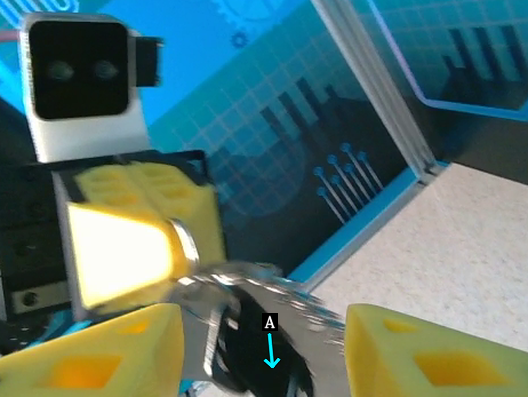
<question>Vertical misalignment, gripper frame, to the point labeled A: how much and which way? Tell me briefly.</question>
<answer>Moving 40 millimetres down aligns it.</answer>
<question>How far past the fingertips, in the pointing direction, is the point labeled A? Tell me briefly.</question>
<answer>Estimated 22 millimetres.</answer>
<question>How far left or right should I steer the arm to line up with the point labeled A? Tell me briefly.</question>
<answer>3 millimetres to the right, more or less.</answer>
